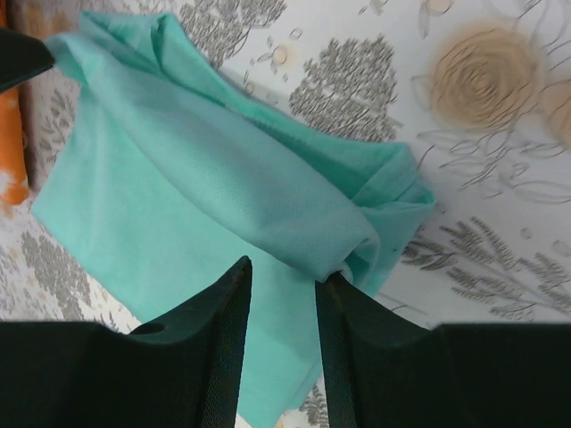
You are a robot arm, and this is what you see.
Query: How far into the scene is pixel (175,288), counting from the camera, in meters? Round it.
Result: 0.25
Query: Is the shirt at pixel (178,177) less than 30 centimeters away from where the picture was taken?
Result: yes
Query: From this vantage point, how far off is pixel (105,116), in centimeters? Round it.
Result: 25
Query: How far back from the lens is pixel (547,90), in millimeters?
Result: 129
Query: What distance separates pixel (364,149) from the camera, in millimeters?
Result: 169
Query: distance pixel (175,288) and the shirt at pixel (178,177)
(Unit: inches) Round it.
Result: 5
